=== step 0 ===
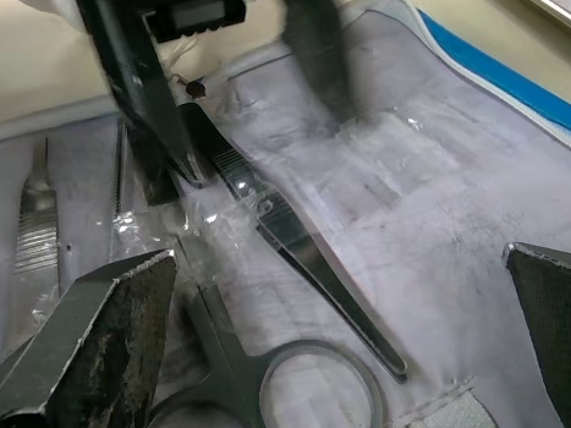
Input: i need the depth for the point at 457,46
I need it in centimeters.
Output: 14.2
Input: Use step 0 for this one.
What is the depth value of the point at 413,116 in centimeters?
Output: 12.3
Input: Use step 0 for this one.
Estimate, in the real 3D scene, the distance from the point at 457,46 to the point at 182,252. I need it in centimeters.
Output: 10.1
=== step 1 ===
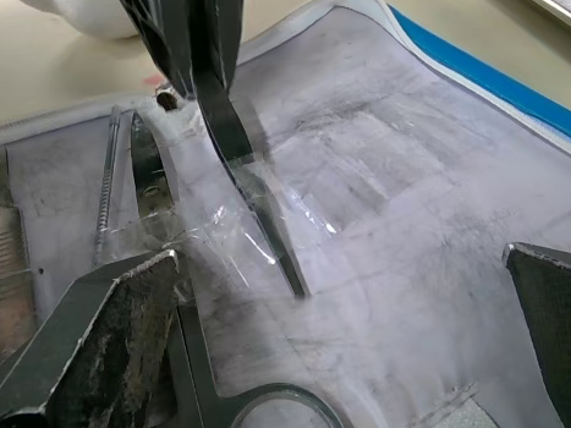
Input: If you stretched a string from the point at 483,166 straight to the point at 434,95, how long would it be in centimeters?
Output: 3.2
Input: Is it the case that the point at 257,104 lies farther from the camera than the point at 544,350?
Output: Yep.
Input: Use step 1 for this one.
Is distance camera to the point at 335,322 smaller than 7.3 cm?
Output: Nope.
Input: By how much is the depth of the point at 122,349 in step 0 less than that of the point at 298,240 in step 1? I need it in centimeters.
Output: 3.9
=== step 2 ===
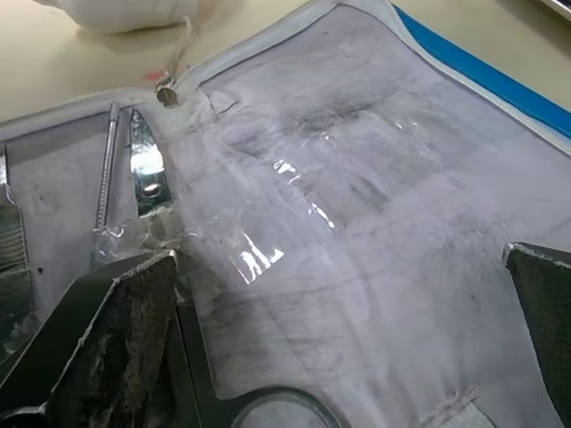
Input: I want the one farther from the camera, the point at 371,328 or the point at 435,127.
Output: point at 435,127
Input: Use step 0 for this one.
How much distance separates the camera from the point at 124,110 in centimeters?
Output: 11.7
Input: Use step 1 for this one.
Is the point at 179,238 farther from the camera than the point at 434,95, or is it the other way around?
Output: point at 434,95
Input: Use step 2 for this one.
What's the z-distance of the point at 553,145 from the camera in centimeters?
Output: 12.0
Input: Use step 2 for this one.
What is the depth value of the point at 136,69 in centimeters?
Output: 18.0
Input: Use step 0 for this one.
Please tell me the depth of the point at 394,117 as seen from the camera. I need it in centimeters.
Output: 12.4
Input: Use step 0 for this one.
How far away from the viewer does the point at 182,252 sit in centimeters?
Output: 10.5
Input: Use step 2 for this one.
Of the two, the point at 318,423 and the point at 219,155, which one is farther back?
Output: point at 219,155
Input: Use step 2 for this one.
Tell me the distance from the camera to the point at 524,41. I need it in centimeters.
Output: 16.1
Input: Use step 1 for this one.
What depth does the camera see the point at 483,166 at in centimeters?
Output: 11.6
